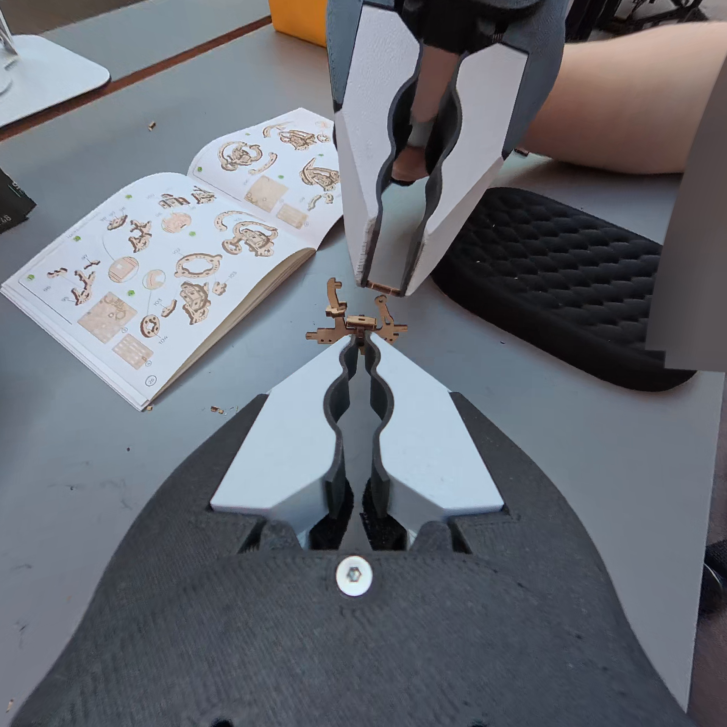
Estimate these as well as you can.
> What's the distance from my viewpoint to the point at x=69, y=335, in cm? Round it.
19cm
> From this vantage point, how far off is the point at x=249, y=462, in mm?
74mm
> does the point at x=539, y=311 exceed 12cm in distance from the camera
yes
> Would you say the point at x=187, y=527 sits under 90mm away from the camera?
yes
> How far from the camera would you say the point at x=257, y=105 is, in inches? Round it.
12in
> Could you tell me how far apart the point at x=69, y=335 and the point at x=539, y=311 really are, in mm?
289mm
